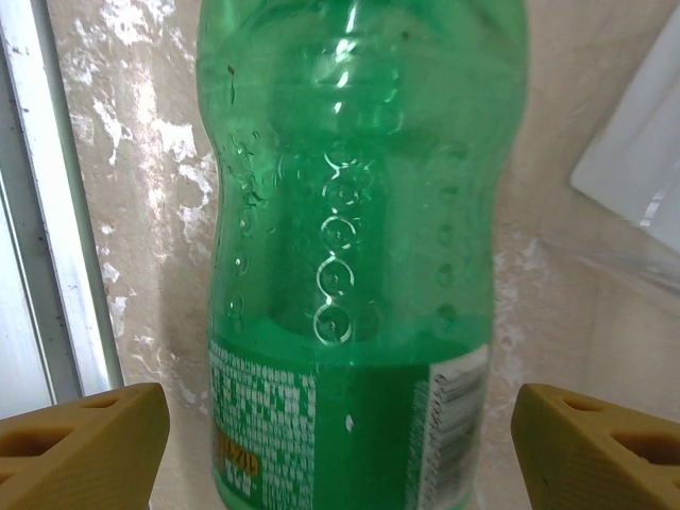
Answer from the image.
### If the image were flipped top-to-bottom, would the green bottle near (x=351, y=213) lie to the left or right of the metal rail near (x=43, y=213)?
right

### Seen through the front of a slide of this image, which side holds the metal rail near (x=43, y=213), right or left?
left

### If the camera moved only as far as the metal rail near (x=43, y=213) is away, would it still fall short of the green bottle near (x=351, y=213)?
no

